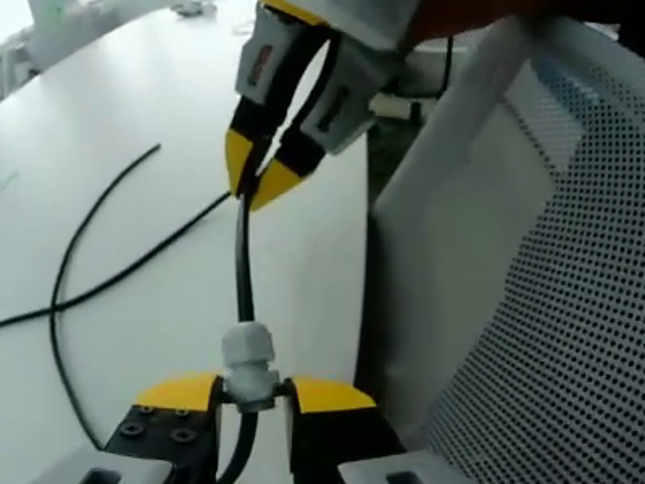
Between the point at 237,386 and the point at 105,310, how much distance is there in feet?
0.702

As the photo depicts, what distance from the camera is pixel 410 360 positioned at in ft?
0.751

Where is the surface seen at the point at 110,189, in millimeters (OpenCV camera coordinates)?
(-258, -64, 358)

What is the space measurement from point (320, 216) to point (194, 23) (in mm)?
1141

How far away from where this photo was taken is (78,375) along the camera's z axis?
20.6 centimetres

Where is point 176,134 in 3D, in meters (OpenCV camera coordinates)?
(-0.206, -0.155, 0.441)

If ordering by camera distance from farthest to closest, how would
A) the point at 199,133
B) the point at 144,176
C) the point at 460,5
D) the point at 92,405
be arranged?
the point at 199,133
the point at 144,176
the point at 92,405
the point at 460,5

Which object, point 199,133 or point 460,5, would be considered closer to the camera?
point 460,5

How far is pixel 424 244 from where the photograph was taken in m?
0.253

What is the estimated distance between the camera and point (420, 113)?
1576 millimetres

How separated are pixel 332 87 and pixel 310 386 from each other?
0.135 meters

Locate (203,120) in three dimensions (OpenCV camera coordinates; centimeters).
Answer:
(-17.3, -18.4, 46.6)

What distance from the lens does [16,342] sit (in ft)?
0.696

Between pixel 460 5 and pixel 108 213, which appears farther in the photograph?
pixel 108 213

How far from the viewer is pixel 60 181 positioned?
1.221ft

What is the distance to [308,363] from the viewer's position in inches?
9.21

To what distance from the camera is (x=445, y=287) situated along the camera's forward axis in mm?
219

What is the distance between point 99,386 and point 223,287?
5.24 inches

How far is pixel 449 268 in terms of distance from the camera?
0.220 meters

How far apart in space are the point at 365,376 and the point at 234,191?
0.555 ft

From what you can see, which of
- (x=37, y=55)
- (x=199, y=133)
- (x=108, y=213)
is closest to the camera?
(x=108, y=213)

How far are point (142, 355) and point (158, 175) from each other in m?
0.237

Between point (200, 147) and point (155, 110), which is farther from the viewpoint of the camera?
point (155, 110)
